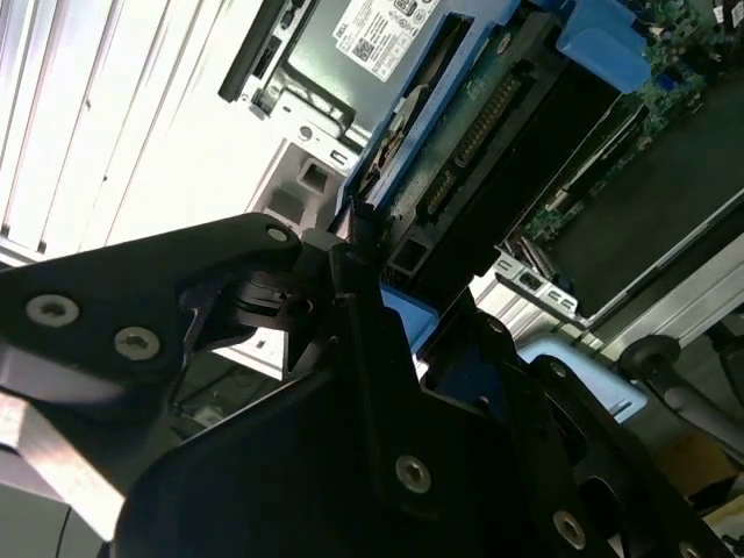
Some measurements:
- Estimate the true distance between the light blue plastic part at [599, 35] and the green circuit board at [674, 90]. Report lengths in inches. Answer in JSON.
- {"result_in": 17.0}
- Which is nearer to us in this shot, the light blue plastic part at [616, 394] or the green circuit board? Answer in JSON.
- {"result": "green circuit board"}
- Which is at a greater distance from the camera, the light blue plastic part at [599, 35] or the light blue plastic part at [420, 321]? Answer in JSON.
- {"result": "light blue plastic part at [420, 321]"}
